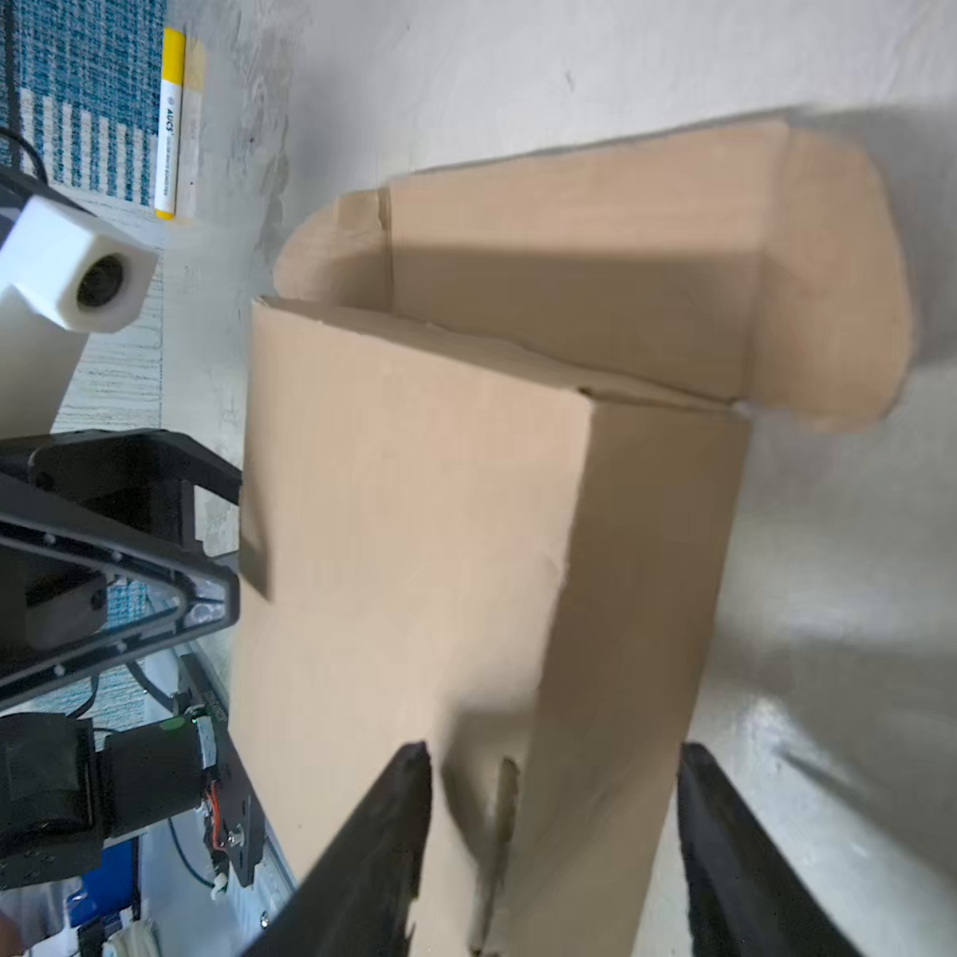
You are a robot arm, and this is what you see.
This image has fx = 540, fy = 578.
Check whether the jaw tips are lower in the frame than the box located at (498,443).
yes
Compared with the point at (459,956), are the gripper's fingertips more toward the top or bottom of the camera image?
top
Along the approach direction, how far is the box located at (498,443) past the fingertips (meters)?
0.022m
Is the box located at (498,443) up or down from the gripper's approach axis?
up
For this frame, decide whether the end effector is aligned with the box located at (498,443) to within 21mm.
no
